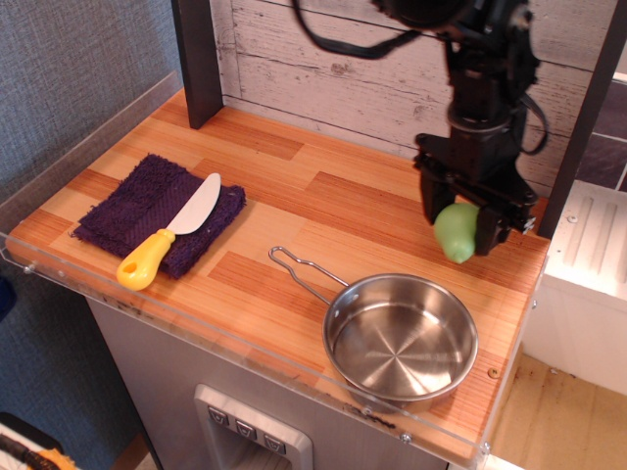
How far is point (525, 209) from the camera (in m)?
0.39
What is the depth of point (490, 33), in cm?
29.5
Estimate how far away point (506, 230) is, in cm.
43.2
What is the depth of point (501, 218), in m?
0.40
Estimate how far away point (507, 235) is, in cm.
43.4
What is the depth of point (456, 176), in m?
0.41
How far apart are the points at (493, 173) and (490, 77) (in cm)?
8.0
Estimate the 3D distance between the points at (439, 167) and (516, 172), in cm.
5.7
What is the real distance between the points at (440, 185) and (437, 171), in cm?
1.2
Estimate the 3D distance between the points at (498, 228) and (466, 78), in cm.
10.8
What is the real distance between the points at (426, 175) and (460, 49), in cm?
9.8
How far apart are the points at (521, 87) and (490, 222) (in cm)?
9.3
